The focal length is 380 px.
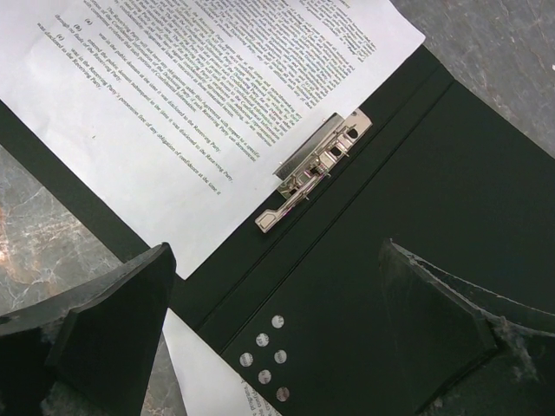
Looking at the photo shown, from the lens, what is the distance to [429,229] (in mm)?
287

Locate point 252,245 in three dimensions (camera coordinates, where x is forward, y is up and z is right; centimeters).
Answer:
(24.7, -2.5, -1.6)

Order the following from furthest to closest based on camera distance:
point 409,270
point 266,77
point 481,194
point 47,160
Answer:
point 481,194, point 266,77, point 47,160, point 409,270

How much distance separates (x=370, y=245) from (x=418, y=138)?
0.339ft

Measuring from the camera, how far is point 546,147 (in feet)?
1.148

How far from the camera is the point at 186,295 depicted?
228mm

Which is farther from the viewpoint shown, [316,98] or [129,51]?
[316,98]

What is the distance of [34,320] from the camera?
0.245ft

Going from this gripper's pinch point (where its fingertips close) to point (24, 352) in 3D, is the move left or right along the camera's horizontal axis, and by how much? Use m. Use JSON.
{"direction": "left", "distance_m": 0.042}

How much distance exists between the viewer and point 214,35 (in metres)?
0.280

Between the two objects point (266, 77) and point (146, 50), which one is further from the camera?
point (266, 77)

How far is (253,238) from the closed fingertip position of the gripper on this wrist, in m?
0.100

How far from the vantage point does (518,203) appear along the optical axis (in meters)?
0.309

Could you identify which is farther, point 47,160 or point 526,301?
point 526,301

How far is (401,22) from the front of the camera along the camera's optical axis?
0.335m

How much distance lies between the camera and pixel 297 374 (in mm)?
233

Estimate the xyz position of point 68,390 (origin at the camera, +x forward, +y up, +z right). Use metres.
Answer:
(0.076, -0.037, -0.042)

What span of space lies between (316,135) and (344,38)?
11.3 centimetres

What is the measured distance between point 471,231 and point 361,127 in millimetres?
121

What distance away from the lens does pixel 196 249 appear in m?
0.236

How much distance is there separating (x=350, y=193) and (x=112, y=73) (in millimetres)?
185

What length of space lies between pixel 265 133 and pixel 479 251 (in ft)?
0.627

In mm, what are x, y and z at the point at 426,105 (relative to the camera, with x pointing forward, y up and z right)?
(317, 87, 127)

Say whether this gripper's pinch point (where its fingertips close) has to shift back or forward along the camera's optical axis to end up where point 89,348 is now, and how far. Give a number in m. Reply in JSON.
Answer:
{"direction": "back", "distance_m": 0.066}

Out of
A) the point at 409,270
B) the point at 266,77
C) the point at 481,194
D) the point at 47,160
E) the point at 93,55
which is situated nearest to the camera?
the point at 409,270

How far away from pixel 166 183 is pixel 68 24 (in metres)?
0.127

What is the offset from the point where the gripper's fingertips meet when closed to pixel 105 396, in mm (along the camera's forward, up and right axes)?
(-58, -29, -42)
